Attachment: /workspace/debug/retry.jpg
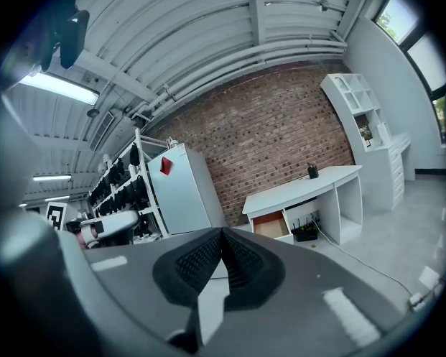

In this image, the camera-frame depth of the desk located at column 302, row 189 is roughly eighty-six centimetres.
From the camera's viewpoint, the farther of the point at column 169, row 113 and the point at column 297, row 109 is the point at column 169, row 113.
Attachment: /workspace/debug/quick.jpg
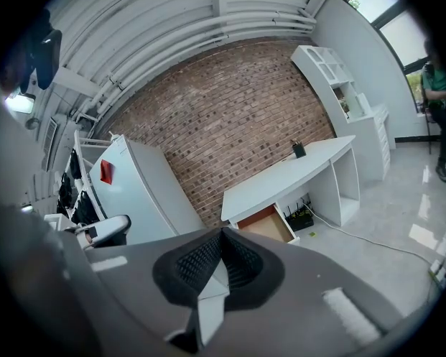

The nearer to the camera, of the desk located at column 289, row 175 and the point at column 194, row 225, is the desk located at column 289, row 175.
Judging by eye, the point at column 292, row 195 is one hundred eight centimetres from the camera.
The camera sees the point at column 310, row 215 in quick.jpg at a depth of one hundred four centimetres.
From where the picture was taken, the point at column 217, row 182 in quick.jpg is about one hundred twenty centimetres away.
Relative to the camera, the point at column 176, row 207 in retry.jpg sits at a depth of one hundred three centimetres.
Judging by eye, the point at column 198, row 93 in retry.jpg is one hundred fifty-three centimetres from the camera.
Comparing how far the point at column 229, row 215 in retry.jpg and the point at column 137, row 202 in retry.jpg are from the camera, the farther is the point at column 229, row 215 in retry.jpg.
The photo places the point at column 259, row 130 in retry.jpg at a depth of one hundred thirty-seven centimetres.
